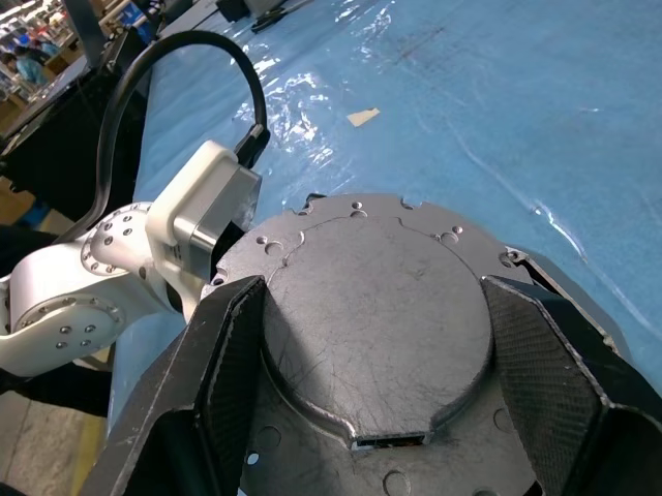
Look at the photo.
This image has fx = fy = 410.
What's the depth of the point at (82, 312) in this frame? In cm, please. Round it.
22 cm
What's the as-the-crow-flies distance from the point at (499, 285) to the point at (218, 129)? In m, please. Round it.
0.46 m
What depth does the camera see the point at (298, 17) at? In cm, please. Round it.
61 cm
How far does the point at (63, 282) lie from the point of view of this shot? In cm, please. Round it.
21 cm
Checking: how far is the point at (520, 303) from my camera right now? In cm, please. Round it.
8 cm
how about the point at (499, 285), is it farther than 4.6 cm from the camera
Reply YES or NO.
YES
